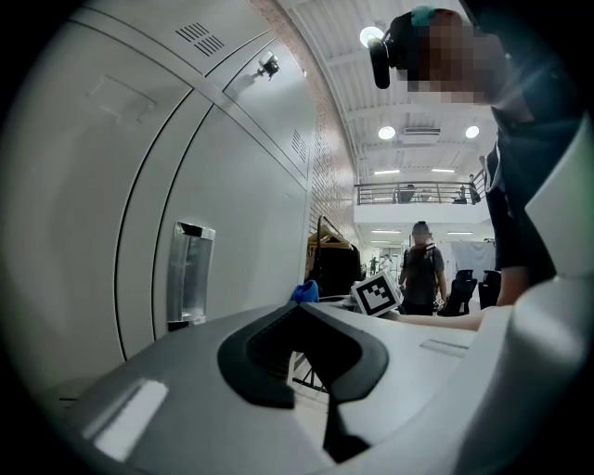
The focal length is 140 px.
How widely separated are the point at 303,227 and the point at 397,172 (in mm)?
6331

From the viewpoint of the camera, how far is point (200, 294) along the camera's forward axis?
0.388ft

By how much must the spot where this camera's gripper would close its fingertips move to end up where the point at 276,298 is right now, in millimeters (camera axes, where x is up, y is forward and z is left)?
(-55, 117, 44)

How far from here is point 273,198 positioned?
222 millimetres

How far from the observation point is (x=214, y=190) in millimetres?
134

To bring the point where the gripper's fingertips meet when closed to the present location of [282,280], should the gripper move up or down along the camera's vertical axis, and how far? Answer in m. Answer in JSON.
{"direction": "down", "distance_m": 0.028}

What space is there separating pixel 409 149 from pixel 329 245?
5342mm

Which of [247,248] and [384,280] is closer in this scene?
[247,248]

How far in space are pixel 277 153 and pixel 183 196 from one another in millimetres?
181

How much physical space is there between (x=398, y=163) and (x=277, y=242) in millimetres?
6270

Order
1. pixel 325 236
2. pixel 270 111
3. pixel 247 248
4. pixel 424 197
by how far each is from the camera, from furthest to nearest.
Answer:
1. pixel 424 197
2. pixel 325 236
3. pixel 270 111
4. pixel 247 248

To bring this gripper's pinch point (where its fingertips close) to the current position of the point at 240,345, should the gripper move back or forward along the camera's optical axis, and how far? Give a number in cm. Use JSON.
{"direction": "back", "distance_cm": 5.7}

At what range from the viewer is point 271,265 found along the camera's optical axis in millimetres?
218

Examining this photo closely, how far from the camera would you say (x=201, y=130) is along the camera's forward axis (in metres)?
0.111

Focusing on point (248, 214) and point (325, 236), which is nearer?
point (248, 214)

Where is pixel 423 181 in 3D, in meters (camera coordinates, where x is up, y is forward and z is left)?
(2.029, 3.990, -4.729)

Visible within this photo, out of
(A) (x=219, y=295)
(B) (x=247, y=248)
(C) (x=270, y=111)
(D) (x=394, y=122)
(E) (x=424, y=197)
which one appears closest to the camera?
(A) (x=219, y=295)

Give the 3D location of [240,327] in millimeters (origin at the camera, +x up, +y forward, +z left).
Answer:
(-52, 68, 32)

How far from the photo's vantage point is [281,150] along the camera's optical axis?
9.59 inches

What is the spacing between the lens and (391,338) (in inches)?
2.07

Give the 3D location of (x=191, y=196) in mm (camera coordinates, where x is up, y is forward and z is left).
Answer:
(37, 112, 100)

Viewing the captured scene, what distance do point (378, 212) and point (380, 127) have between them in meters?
2.859

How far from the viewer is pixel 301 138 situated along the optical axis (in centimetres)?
31.6

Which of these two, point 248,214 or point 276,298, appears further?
point 276,298

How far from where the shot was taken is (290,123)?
269 mm

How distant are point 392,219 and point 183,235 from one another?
519.9 centimetres

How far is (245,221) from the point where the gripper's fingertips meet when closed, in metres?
0.121
